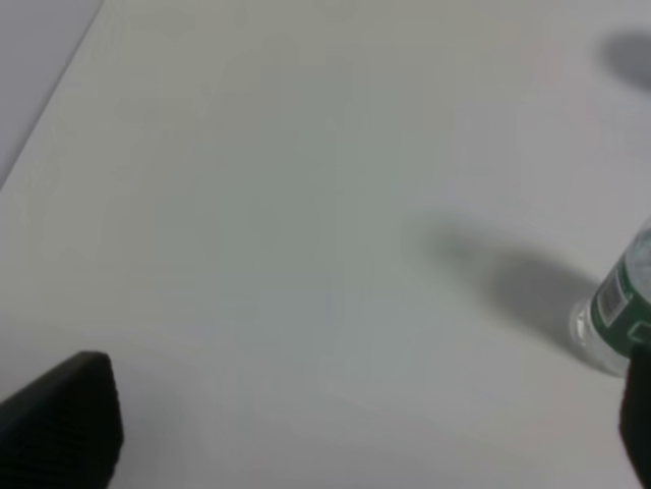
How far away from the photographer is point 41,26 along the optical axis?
0.471 metres

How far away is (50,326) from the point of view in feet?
1.179

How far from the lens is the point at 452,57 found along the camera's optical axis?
528mm

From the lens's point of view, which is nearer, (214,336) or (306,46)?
(214,336)

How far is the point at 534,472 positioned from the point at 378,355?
3.91 inches

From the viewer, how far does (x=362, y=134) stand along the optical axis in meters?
0.466

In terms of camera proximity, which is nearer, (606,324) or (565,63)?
(606,324)

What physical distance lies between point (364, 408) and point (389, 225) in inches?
5.04

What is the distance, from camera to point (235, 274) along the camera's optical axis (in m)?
0.385

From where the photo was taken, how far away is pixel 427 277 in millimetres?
387

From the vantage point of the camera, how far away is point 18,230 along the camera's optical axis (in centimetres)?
40.4

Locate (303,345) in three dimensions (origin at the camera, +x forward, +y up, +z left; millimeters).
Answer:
(356, -60, 12)

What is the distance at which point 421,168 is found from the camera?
17.52 inches

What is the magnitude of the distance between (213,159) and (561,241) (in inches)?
9.69

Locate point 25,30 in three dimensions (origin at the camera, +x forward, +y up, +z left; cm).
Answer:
(45.4, 15.3, 21.7)

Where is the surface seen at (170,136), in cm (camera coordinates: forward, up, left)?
(46.2, 7.8, 11.5)

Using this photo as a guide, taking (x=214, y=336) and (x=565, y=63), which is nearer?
(x=214, y=336)

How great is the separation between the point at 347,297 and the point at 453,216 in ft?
0.323

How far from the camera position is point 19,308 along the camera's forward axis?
1.203 feet

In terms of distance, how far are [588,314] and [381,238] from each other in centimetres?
13.0

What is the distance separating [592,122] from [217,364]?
0.336 m
